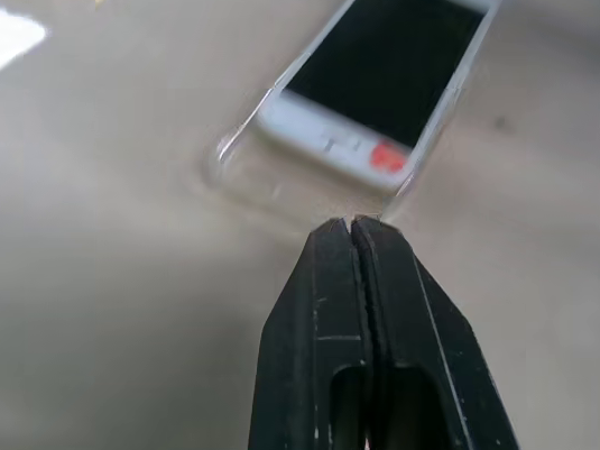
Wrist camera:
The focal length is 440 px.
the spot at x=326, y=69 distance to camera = 145 mm.
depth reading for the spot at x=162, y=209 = 113 mm.
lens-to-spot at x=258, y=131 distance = 130 mm.
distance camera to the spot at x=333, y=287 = 67 mm.
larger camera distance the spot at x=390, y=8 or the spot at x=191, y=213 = The spot at x=390, y=8.
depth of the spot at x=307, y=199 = 121 mm.
